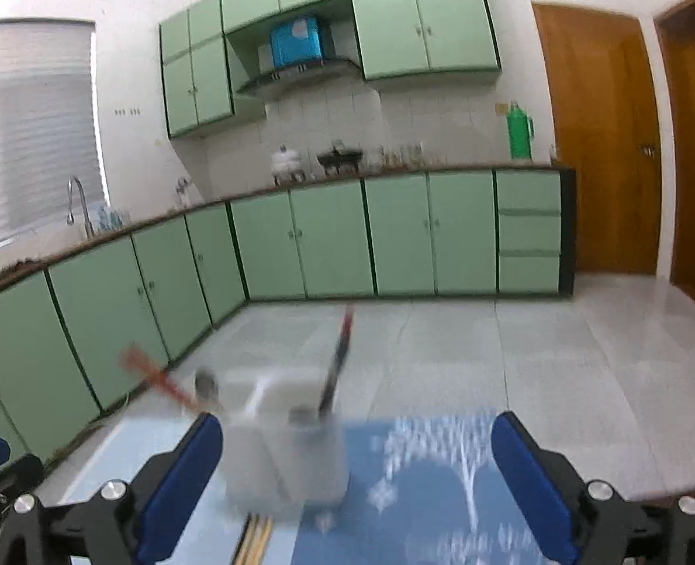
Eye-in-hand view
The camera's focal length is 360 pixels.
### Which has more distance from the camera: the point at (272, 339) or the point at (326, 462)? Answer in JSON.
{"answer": "point at (272, 339)"}

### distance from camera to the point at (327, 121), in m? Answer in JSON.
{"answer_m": 2.47}

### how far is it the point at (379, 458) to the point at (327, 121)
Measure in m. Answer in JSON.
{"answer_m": 2.53}

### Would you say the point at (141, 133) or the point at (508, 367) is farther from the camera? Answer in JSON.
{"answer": "point at (141, 133)"}

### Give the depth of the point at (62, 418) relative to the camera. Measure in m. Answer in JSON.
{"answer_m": 1.09}

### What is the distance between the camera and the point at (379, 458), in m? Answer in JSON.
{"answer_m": 0.37}

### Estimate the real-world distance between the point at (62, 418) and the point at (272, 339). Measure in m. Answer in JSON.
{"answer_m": 1.19}

